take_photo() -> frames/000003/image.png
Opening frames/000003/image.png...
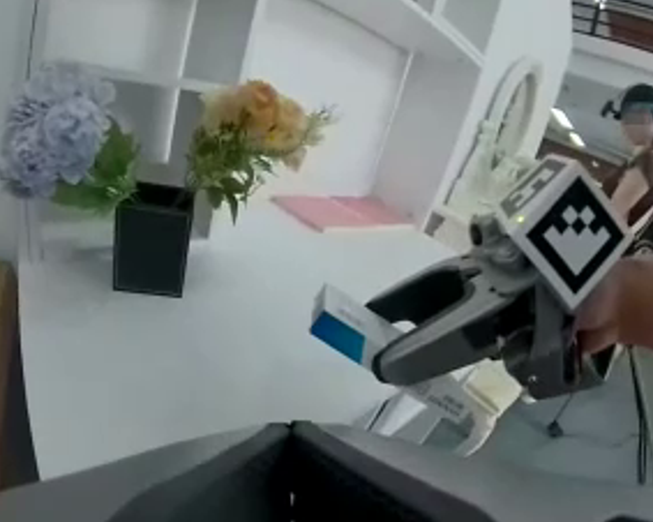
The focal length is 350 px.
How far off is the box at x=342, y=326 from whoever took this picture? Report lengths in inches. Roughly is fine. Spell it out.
nine inches
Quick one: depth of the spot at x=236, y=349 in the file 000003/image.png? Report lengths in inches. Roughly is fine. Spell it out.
fifteen inches
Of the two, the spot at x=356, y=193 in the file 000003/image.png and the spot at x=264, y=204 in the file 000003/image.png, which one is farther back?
the spot at x=356, y=193 in the file 000003/image.png
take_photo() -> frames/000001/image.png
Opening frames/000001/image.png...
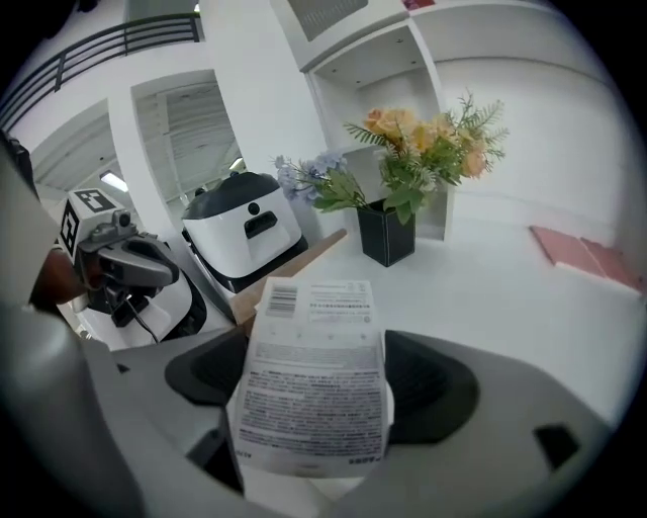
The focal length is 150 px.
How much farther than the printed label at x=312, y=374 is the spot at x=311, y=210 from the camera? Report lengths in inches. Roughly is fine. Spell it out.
thirty-three inches
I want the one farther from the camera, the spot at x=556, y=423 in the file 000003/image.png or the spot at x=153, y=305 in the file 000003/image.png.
the spot at x=556, y=423 in the file 000003/image.png
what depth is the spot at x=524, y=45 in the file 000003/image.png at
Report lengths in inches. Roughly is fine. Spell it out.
sixty inches
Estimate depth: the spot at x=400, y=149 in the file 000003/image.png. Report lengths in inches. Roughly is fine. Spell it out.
forty-three inches
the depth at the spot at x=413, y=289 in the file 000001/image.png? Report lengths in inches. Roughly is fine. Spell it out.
nine inches
